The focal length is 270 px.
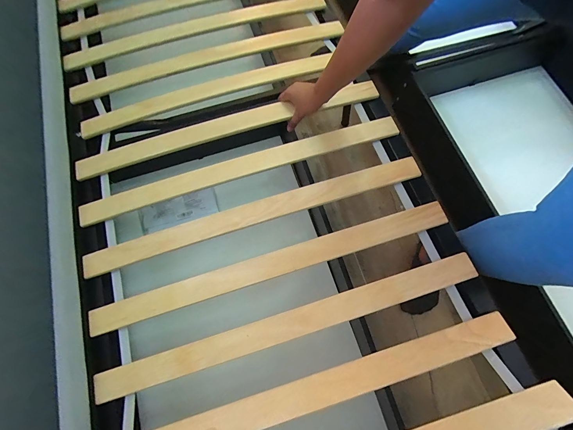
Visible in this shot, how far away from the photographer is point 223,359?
0.488 meters

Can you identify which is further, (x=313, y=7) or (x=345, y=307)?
(x=313, y=7)

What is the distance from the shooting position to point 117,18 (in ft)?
2.309

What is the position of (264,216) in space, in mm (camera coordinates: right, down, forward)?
(-45, 3, 573)

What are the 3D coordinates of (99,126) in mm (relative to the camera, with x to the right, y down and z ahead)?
(-437, -206, 637)

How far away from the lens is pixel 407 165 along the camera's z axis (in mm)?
604

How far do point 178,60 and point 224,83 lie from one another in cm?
12.8

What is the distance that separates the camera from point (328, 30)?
792mm

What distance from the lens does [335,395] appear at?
44.9 centimetres

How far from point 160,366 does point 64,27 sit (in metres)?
0.816

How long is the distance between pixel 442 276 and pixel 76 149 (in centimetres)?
84.5

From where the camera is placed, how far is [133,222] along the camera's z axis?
30.69 inches

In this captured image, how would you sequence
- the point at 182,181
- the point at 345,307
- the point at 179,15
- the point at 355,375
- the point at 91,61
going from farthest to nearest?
the point at 179,15 > the point at 91,61 > the point at 182,181 > the point at 345,307 > the point at 355,375

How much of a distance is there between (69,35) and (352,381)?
41.62 inches

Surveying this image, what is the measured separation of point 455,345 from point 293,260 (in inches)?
12.58

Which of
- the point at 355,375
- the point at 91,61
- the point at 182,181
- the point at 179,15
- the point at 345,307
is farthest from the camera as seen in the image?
the point at 179,15

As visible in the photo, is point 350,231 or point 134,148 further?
point 134,148

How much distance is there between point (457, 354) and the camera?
467mm

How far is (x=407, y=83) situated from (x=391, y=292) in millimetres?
658

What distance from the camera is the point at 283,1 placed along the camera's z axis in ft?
2.661

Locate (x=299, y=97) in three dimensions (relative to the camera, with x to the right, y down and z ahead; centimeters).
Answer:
(3.0, -26.3, 61.3)

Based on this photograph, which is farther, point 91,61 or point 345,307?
point 91,61

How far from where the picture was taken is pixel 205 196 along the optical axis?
82.8cm
